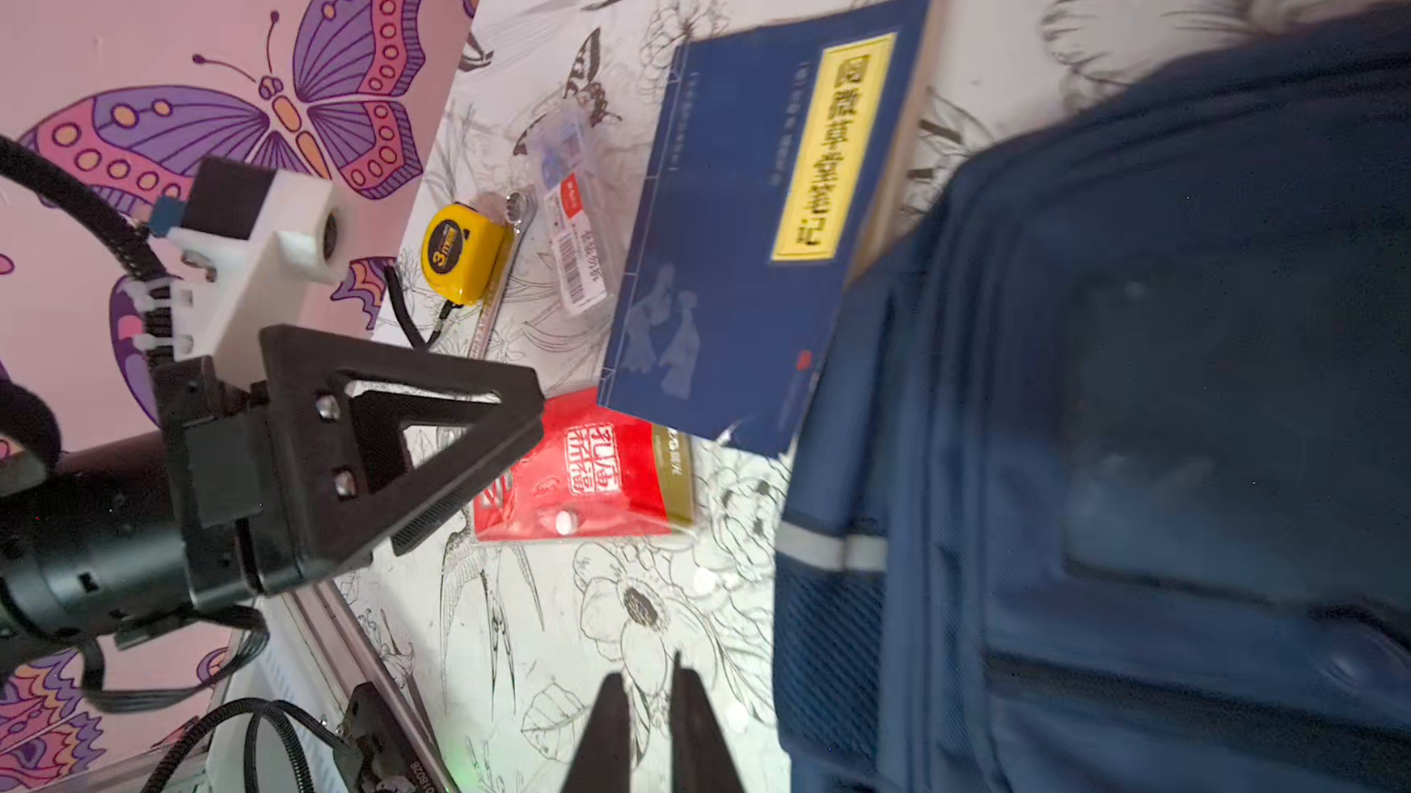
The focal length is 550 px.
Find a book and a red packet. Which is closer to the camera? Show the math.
Book: pixel (775, 177), depth: about 24.9 cm
Red packet: pixel (602, 480), depth: about 30.1 cm
Compare the depths: 24.9 < 30.1
Closer: book
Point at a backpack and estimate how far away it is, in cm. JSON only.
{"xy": [1104, 665], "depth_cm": 14.3}
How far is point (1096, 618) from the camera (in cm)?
14.5
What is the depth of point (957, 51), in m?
0.224
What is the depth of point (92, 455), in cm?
17.2
